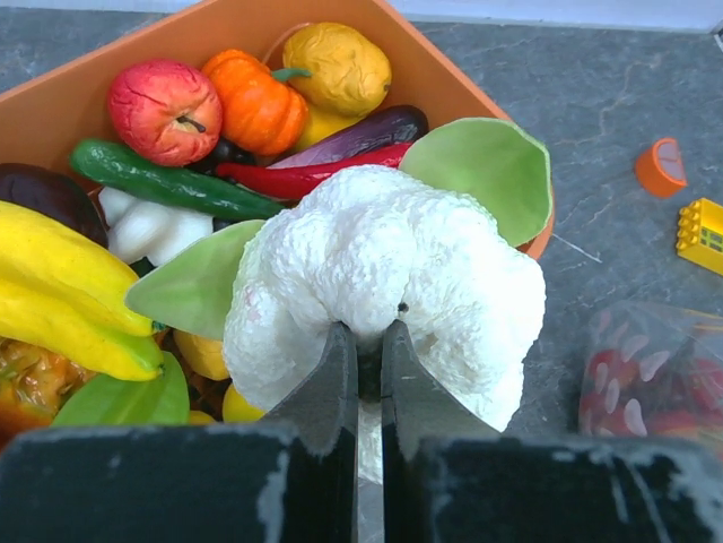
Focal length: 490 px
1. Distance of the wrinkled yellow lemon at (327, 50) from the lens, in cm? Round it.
35 centimetres
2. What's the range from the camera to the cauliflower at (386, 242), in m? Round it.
0.14 metres
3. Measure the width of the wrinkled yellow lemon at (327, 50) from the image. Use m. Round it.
0.08 metres
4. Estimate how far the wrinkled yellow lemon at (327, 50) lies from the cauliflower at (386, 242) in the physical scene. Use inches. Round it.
10 inches
